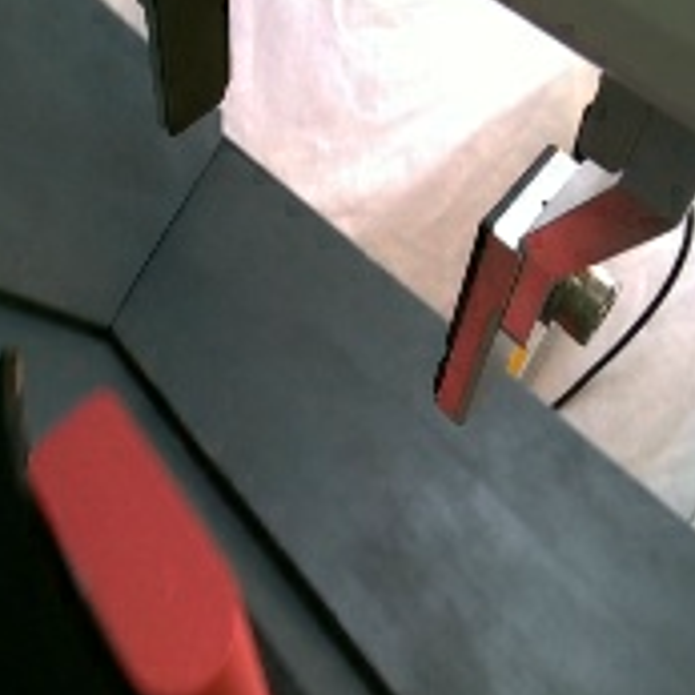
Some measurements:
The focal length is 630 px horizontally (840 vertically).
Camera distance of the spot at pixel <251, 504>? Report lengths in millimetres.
381 mm
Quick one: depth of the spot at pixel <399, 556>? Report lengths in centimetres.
37.2 cm
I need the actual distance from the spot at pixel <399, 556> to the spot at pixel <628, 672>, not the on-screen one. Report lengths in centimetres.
12.6 cm
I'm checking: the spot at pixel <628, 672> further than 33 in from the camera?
No
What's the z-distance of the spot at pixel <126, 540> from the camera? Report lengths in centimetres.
12.9 cm
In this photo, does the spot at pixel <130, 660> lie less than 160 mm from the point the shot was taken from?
Yes
